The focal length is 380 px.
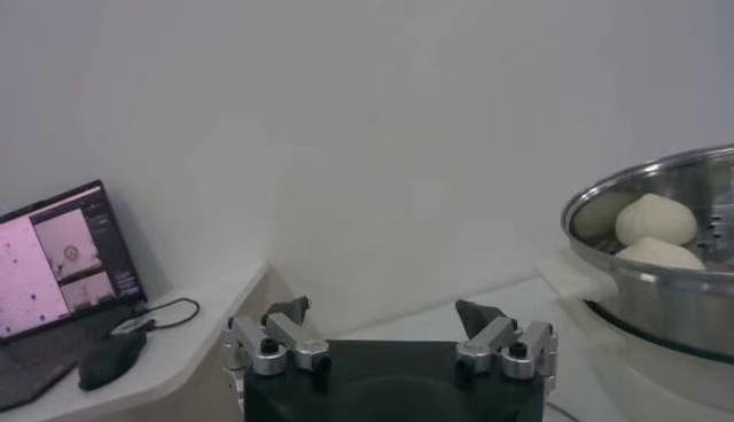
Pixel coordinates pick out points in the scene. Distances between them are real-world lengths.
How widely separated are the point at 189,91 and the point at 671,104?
83.1 centimetres

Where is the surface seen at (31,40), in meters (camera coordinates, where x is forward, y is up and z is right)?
(0.677, 0.310, -0.609)

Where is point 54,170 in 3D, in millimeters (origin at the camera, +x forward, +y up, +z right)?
(736, 83, -620)

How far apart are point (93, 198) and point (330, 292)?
1.615 ft

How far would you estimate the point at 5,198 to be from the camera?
2.490ft

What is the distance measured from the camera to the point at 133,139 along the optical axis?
2.334 feet

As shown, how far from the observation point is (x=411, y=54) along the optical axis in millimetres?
644

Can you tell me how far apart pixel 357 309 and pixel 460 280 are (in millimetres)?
215

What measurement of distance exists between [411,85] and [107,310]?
735mm

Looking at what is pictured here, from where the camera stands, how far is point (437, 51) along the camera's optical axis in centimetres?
63.9

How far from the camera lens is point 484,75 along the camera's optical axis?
2.113 ft

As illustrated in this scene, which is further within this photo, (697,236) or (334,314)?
(334,314)

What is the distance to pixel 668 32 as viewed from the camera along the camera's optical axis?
589mm

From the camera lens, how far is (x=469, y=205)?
705 mm

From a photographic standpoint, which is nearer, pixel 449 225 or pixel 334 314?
pixel 449 225

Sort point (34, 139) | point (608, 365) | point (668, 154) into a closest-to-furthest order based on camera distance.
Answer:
point (608, 365)
point (668, 154)
point (34, 139)

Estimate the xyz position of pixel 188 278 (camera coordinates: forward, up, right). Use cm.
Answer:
(77.4, -13.5, -37.1)

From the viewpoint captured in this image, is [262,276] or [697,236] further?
[262,276]

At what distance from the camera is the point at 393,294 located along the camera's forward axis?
29.82 inches

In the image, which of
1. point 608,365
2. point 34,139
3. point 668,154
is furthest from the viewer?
point 34,139

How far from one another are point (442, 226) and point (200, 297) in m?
0.461

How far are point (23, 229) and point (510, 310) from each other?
3.119 ft

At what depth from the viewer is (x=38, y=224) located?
738mm
